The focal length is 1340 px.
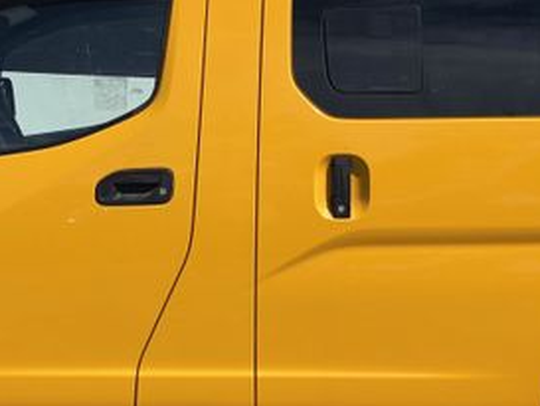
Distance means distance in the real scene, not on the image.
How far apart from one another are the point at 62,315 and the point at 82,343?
115mm

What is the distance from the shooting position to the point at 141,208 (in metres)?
4.39

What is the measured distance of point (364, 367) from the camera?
4488 mm

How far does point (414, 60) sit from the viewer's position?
4.50 m

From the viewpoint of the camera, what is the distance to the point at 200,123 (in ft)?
14.5

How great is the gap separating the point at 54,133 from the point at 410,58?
1219mm

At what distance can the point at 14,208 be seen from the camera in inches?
173

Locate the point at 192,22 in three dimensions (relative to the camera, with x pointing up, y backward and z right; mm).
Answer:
(608, -4498, -261)

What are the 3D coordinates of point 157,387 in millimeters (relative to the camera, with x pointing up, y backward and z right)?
(-616, -4465, -378)

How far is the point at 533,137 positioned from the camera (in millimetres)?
4444

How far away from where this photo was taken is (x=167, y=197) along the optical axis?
4.39m

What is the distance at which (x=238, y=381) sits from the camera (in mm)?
4466

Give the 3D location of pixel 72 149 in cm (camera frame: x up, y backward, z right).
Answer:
(18, -440, -66)

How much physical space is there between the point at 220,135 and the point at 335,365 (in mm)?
855

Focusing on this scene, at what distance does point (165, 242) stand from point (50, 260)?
0.39 metres

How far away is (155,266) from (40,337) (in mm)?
458

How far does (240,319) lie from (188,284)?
21 cm

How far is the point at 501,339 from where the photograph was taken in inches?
176
